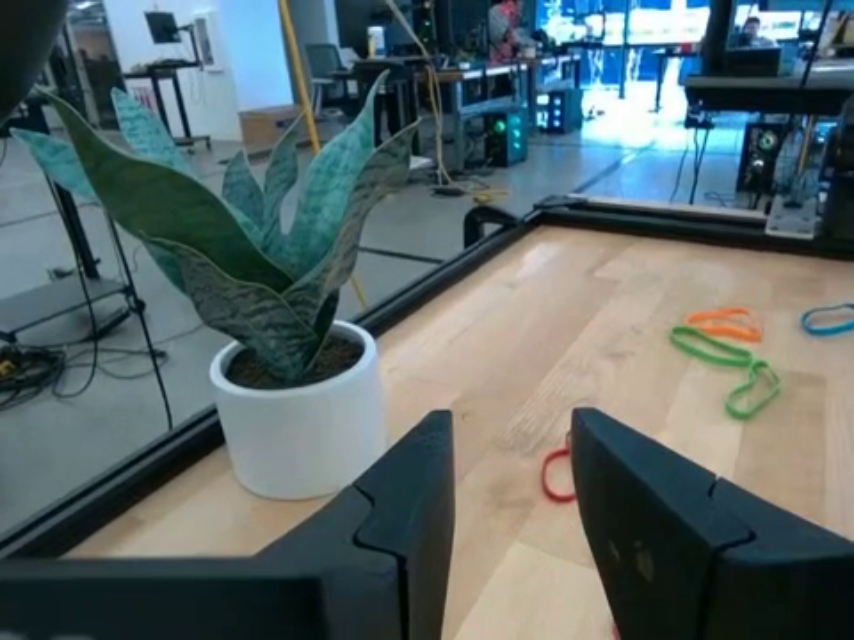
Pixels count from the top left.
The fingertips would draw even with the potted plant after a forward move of 17.6 cm.
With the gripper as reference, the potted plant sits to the left.
